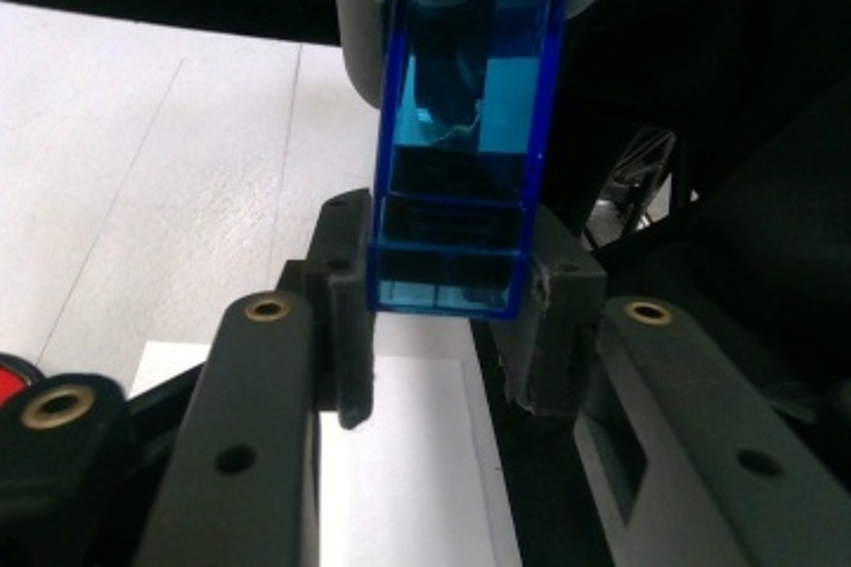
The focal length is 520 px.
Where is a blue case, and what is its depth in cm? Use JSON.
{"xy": [473, 48], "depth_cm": 8.6}
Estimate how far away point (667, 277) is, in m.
0.341
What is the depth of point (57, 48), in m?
0.396
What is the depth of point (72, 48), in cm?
40.0
